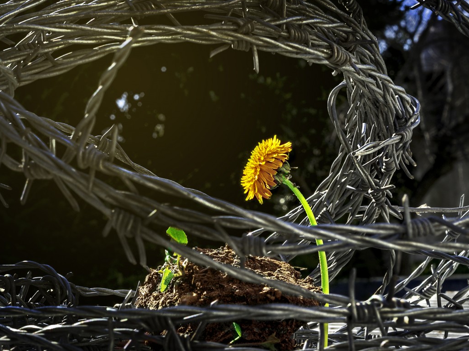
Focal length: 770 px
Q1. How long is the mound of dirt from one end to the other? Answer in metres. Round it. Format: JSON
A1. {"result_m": 0.09}

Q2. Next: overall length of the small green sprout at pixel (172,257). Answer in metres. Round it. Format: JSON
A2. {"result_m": 0.04}

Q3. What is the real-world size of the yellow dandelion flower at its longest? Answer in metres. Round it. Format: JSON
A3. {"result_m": 0.04}

